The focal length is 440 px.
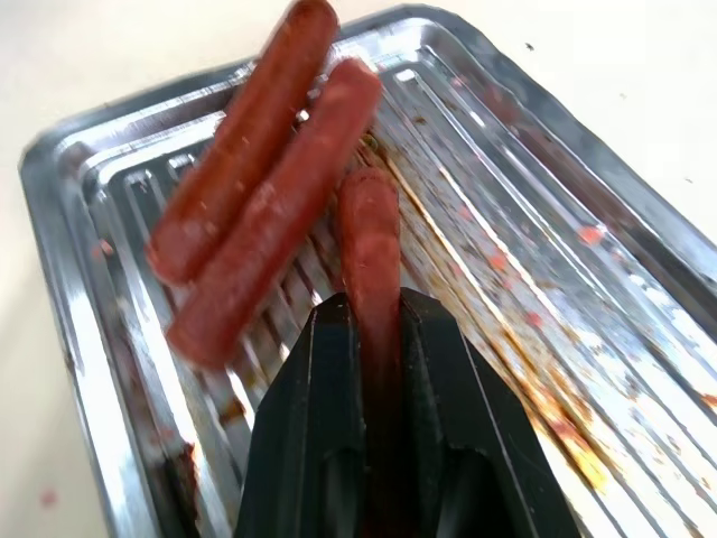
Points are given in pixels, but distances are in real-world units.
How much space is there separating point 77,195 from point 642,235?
149mm

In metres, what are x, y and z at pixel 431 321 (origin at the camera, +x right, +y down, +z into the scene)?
(0.014, 0.009, 0.078)

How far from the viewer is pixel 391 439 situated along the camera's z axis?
0.247 feet

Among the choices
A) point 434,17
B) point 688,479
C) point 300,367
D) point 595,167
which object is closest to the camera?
point 300,367

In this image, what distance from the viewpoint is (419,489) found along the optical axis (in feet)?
0.212

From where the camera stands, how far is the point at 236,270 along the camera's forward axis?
0.095 meters

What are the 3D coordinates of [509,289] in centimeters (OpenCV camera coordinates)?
(3.9, 0.5, 11.0)

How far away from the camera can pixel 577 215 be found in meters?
0.115

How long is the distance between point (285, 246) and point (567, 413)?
0.073 m

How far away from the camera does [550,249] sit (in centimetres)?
11.4

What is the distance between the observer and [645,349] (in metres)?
0.102

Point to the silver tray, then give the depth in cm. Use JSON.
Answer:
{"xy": [538, 223], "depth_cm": 11.8}

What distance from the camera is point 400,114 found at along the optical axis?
13.8cm

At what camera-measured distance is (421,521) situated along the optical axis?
0.213 ft

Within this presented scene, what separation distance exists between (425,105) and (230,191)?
0.235 feet

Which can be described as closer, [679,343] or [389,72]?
[679,343]

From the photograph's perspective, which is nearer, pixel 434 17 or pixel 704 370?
pixel 704 370

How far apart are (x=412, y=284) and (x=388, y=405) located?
0.040 metres
